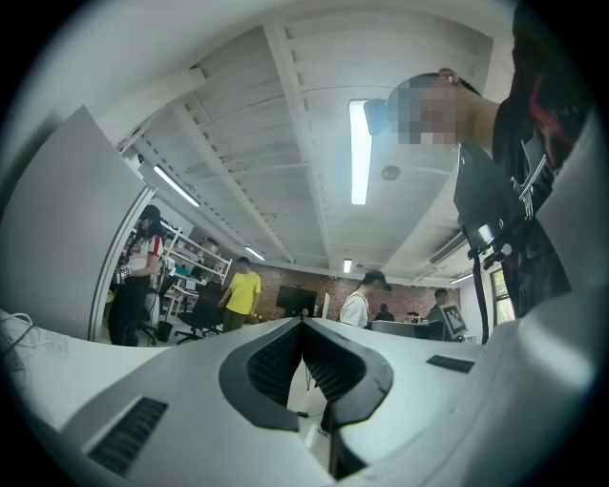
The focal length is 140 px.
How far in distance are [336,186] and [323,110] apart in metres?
1.10

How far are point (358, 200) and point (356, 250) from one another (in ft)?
8.10

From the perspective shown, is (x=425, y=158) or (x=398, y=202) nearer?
(x=425, y=158)

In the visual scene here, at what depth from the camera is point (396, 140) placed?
123.7 cm

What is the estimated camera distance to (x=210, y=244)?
141.87 inches

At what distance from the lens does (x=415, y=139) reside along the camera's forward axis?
3.739ft

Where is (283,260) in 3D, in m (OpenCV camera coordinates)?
(-0.815, 0.666, 5.654)

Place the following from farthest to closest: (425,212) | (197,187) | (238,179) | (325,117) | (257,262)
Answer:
(257,262), (197,187), (238,179), (425,212), (325,117)

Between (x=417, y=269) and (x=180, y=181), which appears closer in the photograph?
(x=180, y=181)

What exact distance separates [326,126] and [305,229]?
237.2 cm

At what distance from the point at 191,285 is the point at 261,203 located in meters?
2.57

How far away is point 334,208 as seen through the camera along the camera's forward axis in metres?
2.56

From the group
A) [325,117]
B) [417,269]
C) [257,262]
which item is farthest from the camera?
[257,262]

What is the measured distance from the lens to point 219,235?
4.32 meters

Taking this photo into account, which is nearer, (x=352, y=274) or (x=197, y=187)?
(x=197, y=187)

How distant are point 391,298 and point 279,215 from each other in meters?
4.60

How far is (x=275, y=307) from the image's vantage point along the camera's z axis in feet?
16.30

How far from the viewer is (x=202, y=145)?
63.71 inches

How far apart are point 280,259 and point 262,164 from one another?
13.666 ft

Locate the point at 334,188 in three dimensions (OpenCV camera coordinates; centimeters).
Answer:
(46.8, -85.6, 213.6)

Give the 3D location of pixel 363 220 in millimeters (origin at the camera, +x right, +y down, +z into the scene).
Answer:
(1141, -455, 2668)

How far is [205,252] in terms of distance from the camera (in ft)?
11.59

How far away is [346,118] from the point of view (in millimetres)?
1189
